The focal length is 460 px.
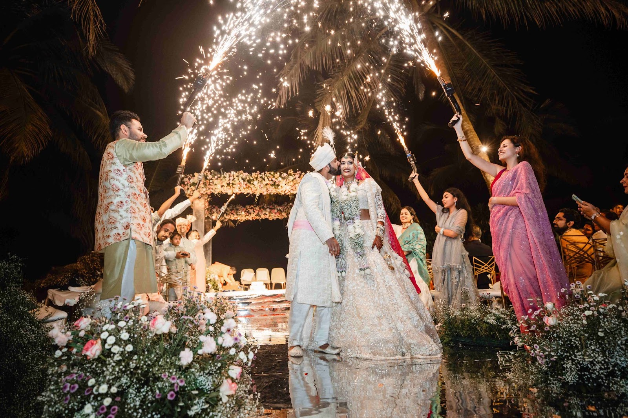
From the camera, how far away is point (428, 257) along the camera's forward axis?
13562 mm

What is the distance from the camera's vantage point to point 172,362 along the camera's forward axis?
230 centimetres

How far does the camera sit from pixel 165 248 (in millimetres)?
8781

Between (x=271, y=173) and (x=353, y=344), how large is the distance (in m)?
9.31

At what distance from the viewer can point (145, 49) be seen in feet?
55.5

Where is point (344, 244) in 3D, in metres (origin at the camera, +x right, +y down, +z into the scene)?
(0.34, 0.39, 5.12)

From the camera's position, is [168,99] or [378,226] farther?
[168,99]

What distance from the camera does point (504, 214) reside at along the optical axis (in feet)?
15.3

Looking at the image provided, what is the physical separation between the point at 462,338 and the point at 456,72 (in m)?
6.11

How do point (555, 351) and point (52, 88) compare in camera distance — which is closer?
point (555, 351)

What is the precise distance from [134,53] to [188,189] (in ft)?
25.0

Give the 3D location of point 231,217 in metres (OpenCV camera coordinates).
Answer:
(-2.57, 0.25, 14.29)

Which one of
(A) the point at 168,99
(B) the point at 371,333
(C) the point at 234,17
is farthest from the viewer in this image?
(A) the point at 168,99

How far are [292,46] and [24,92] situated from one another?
5.84m

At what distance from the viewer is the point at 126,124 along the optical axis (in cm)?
400

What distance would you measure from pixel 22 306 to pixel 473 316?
453cm

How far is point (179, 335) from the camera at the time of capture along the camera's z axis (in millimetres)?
2492

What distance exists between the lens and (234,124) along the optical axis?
56.4 ft

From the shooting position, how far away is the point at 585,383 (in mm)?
3008

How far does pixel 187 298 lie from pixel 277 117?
17.4 meters

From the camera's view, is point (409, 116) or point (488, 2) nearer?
point (488, 2)

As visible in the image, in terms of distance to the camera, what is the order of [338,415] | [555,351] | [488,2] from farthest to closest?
[488,2] > [555,351] > [338,415]

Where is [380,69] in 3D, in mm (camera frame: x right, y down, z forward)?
(1516, -3180, 10484)
